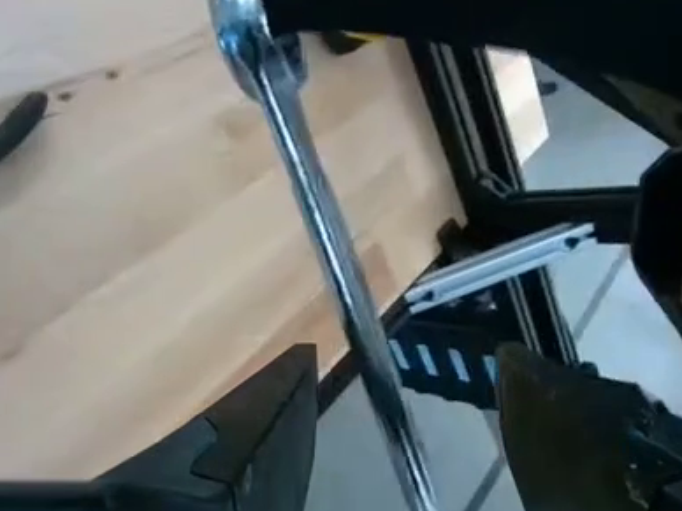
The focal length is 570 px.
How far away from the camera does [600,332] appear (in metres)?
2.569

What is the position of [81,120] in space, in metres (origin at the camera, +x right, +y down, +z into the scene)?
(-0.124, -0.065, 0.278)

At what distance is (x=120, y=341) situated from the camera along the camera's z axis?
0.293m

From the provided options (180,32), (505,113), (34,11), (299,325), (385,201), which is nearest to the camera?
(34,11)

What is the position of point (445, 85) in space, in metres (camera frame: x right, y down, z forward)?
(0.083, -0.135, 0.451)

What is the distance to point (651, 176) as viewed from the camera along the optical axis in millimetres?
132

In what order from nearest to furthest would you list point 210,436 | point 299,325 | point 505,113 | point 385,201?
1. point 210,436
2. point 299,325
3. point 385,201
4. point 505,113

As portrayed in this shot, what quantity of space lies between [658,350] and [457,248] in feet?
10.411

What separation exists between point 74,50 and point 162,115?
0.050 meters

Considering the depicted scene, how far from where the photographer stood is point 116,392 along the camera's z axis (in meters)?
0.292

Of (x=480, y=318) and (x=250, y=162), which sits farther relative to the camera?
(x=480, y=318)

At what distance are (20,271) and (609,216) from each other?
14.88 inches

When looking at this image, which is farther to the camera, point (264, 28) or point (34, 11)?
point (34, 11)

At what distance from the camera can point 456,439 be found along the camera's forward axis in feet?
5.914

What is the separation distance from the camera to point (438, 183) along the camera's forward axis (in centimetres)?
47.4

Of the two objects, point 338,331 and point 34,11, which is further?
point 338,331

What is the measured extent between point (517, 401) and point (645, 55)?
0.055 meters

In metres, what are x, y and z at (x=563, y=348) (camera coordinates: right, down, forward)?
(0.243, 0.102, 0.608)

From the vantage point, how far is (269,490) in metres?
0.069

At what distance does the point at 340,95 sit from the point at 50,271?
0.718ft

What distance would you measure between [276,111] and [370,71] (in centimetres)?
34.8

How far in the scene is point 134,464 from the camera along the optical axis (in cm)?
6.2

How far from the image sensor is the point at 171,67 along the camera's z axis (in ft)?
1.015
